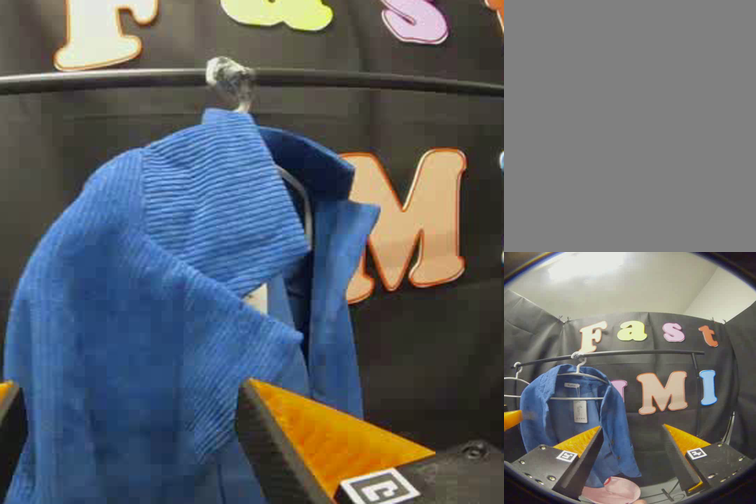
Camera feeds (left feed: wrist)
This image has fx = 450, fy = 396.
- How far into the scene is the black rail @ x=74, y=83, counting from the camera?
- Around 0.292 meters.
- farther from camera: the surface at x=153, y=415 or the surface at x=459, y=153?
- The surface at x=459, y=153.
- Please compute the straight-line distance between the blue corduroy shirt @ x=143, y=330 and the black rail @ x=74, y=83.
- Around 0.220 meters.
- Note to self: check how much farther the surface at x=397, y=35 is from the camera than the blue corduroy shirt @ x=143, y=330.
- Around 0.555 meters.
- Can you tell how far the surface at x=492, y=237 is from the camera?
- Around 0.850 meters.
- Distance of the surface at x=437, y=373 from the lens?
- Around 0.844 meters.
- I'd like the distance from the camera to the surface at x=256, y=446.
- Around 0.129 meters.
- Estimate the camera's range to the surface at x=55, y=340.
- Around 0.184 meters.
